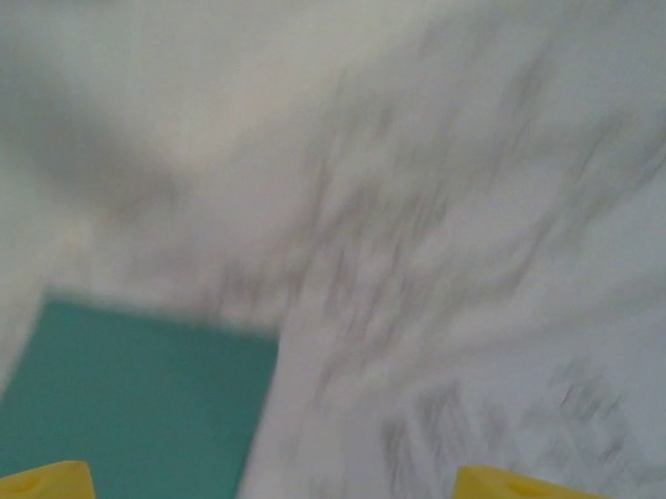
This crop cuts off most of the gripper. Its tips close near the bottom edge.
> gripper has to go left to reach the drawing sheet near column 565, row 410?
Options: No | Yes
No
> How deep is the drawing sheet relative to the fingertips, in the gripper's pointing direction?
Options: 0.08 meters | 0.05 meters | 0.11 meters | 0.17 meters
0.17 meters
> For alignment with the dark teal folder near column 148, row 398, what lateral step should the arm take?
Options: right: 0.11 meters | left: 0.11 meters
left: 0.11 meters
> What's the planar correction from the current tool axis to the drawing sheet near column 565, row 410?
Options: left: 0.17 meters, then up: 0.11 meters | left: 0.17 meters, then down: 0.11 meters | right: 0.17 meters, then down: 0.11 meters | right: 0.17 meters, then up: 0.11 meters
right: 0.17 meters, then down: 0.11 meters
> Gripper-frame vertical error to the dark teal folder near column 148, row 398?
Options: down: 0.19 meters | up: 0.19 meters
down: 0.19 meters
